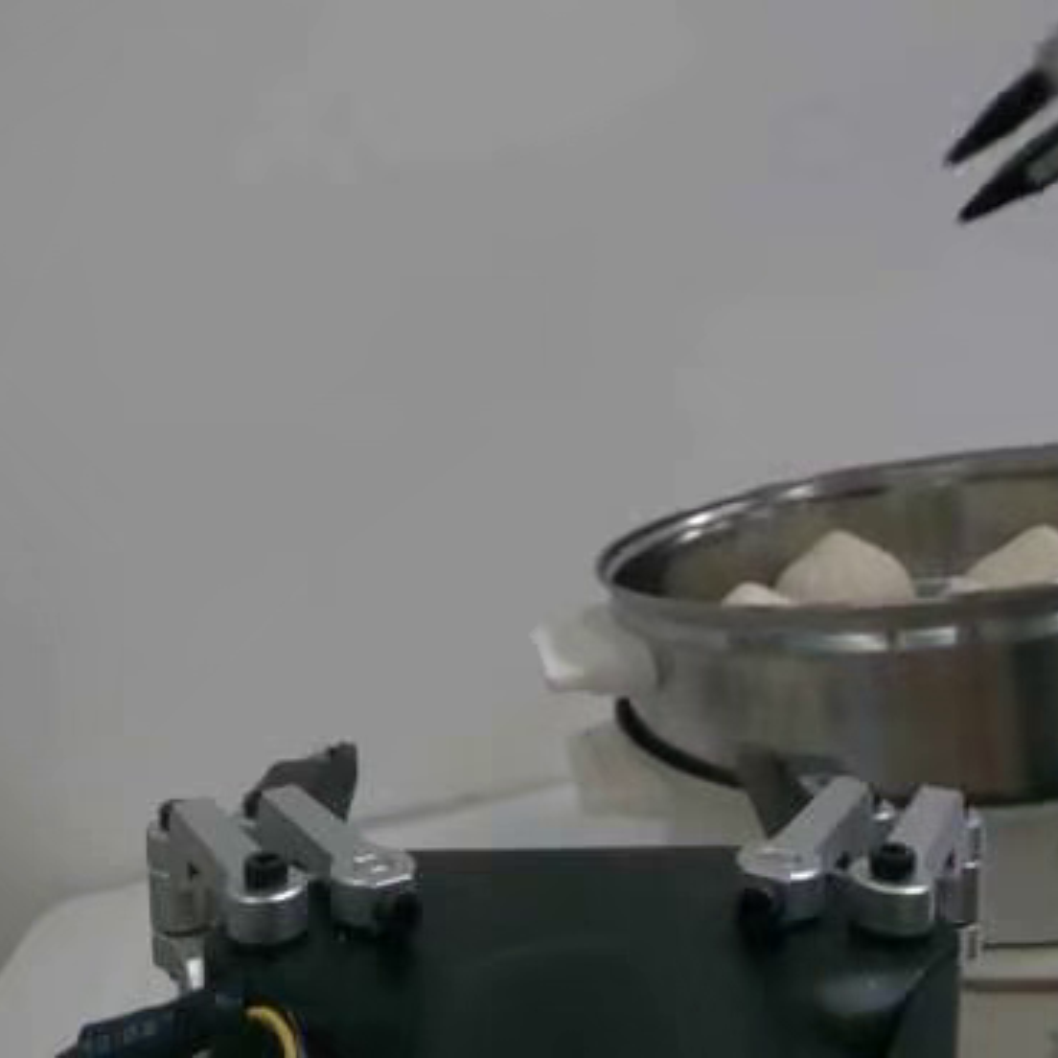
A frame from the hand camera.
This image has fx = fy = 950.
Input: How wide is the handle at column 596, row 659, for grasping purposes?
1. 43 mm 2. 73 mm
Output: 1
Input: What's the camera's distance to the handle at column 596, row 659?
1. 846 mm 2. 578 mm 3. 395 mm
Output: 3
